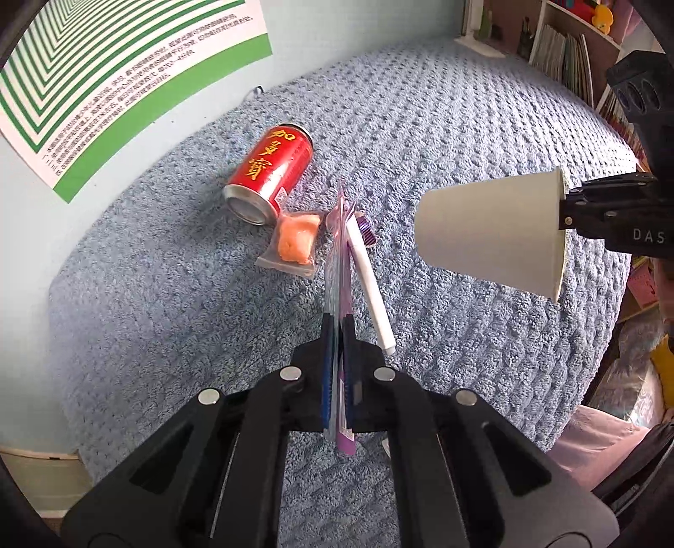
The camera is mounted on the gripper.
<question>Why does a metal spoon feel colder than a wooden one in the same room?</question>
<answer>Metal conducts heat away from your hand faster than wood does, so it feels colder even at the same temperature.</answer>
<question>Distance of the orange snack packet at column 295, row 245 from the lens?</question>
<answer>About 24.1 centimeters.</answer>
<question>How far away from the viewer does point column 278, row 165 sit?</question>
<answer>23.6 centimeters, roughly.</answer>
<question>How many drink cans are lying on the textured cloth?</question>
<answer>There is one drink can on the cloth.</answer>
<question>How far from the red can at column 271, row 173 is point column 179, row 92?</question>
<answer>Around 31.3 centimeters.</answer>
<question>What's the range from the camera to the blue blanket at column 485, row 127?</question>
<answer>About 32.0 centimeters.</answer>
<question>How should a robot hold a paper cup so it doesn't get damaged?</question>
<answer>It should grip the cup gently, because squeezing too hard could crush the thin paper.</answer>
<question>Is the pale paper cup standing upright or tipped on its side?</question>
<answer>The paper cup is tipped on its side, held by a gripper.</answer>
